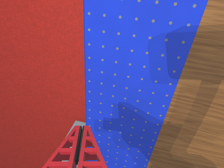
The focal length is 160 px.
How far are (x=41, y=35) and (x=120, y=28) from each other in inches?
49.71

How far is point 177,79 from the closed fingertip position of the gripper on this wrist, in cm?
11.2

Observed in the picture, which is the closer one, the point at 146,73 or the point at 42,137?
the point at 146,73

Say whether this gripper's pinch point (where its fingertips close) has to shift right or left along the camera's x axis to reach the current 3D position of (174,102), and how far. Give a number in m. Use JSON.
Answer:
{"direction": "right", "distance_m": 0.096}

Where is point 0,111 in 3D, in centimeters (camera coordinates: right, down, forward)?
(-129.3, 32.2, 187.3)

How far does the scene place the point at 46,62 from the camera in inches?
53.76

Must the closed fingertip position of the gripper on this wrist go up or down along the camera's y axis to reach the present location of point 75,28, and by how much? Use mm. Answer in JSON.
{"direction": "up", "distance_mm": 431}

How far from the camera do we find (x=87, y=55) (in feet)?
0.602

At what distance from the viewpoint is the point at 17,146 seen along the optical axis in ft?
7.152

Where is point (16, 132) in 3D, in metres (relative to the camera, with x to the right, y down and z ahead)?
(-1.194, 0.609, 2.020)

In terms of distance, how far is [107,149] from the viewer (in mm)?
263

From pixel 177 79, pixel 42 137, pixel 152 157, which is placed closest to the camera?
pixel 177 79

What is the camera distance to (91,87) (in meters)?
0.205

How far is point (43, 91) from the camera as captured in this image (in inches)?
60.91

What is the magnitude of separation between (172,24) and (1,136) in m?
2.623

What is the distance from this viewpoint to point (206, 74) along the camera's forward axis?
0.536ft

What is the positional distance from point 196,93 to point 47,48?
130.5 cm

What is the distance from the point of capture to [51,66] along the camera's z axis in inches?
54.29

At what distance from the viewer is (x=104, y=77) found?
19.3cm

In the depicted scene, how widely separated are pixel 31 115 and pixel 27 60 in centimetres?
68.0

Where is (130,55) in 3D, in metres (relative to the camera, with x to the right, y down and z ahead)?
(0.020, -0.030, 0.172)

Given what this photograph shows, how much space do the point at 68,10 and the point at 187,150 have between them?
113.4 centimetres

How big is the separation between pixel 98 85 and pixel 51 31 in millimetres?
1171

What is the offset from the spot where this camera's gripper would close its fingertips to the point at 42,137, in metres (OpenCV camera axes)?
(-0.806, 0.610, 1.818)

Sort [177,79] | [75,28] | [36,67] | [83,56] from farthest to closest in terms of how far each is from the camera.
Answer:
[36,67]
[83,56]
[75,28]
[177,79]
